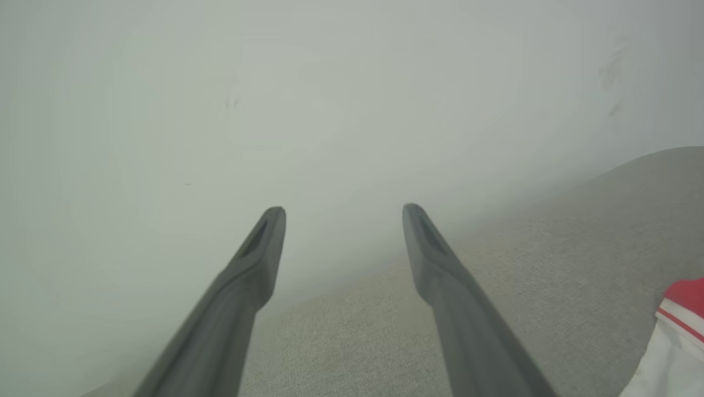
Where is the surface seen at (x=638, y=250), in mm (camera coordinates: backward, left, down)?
(-301, -308, 57)

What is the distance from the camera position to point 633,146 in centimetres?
67.4

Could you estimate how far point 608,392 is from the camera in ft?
0.659

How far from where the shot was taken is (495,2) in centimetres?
47.0

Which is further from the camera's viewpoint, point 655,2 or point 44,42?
point 655,2

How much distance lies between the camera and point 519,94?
541mm

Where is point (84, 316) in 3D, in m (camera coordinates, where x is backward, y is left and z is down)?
(-0.474, 0.438, 0.193)

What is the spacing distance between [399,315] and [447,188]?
0.317 m

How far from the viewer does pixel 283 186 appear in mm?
483

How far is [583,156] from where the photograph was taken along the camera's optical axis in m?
0.638

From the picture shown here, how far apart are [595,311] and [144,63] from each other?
0.580m

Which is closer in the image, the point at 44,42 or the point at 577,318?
the point at 577,318

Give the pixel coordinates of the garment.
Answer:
[691, 348]

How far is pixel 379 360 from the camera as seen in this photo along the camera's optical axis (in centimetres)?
27.8

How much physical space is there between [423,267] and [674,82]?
38.79 inches

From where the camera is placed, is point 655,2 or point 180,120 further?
point 655,2

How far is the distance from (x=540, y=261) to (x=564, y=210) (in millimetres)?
130

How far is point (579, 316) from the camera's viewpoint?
25.7 cm
